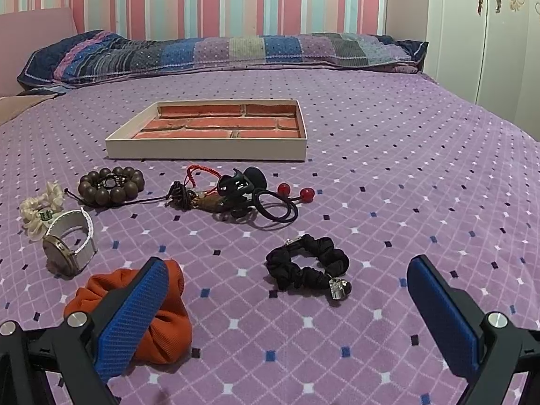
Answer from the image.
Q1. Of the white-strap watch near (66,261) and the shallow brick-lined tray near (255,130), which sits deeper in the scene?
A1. the shallow brick-lined tray

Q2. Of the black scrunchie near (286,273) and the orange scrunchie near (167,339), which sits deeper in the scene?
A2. the black scrunchie

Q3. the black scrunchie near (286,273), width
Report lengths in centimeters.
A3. approx. 6.8 centimeters

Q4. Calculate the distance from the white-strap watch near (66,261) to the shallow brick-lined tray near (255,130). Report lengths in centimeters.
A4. approx. 41.0 centimeters

